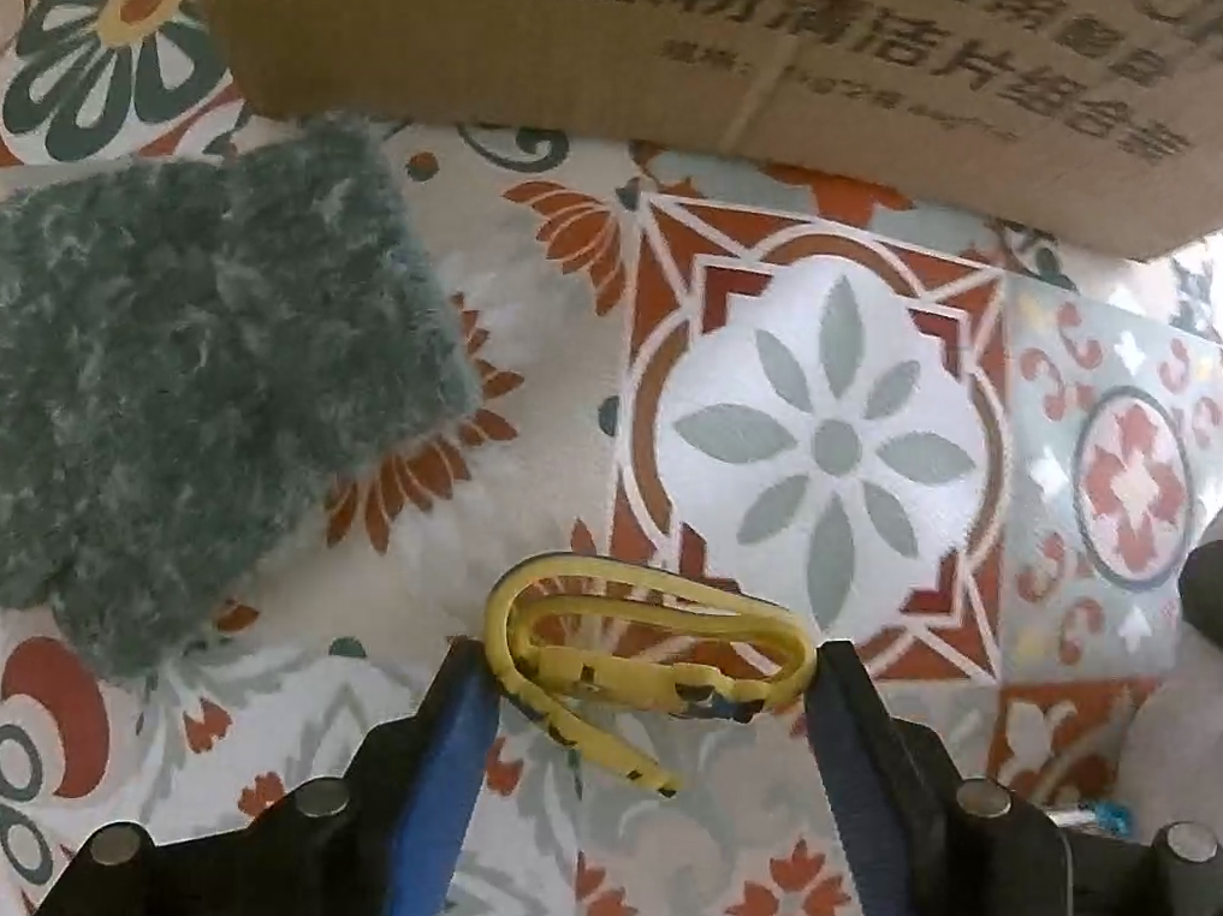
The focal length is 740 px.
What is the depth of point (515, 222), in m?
0.143
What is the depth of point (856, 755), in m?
0.090
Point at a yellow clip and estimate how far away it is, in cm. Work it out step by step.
Location: (535, 672)
Edge pixels: (483, 629), (756, 711)
Span in the image = sqrt((756 - 483)^2 + (711 - 629)^2) = 285 px
Physical span ≈ 4.4 cm
Depth = focal length * physical span / span in the image = 740 * 4.4 / 285 = 11.4 cm
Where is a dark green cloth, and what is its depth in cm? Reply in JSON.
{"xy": [120, 374], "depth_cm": 9.9}
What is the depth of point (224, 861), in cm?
6.5
